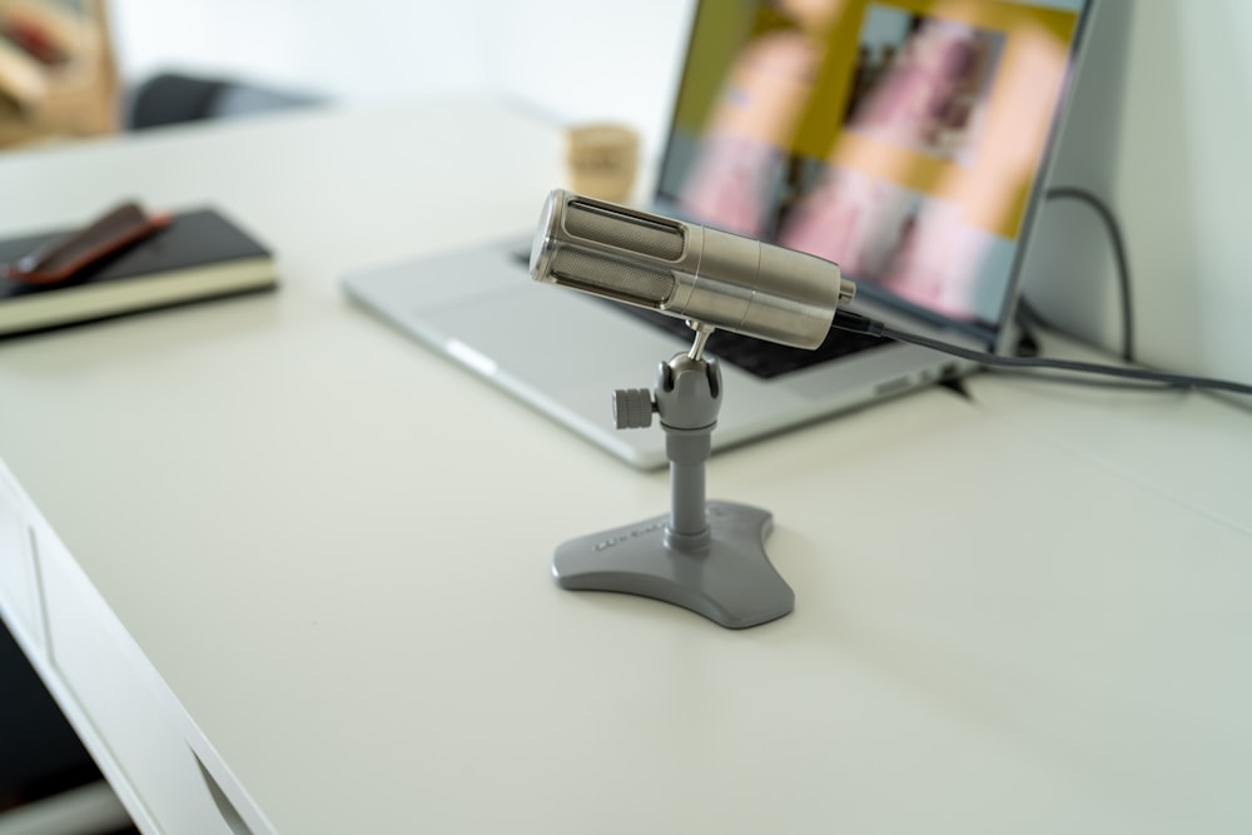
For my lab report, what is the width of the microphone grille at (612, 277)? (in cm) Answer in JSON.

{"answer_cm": 1.4}

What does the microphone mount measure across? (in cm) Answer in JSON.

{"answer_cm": 9.1}

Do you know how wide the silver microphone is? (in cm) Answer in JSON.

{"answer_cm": 3.5}

